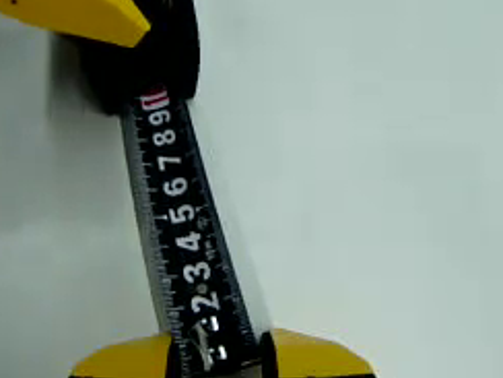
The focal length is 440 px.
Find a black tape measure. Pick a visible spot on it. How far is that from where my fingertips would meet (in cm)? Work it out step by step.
Where the fingertips would meet: at (235, 326), depth ≈ 12.5 cm
Black tape measure: at (196, 288), depth ≈ 11.8 cm
Ahead = object depth - fingertip depth = 11.8 - 12.5 = -0.7 cm
Right of the fingertips ≈ -1.1 cm
Down from the fingertips ≈ -1.6 cm
Straight-line distance = √(ahead² + right² + down²) = √((-0.7)² + (-1.1)² + (-1.6)²) = 2.1 cm
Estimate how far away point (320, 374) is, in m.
0.083
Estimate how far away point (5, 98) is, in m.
0.181
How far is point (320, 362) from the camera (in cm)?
8.8
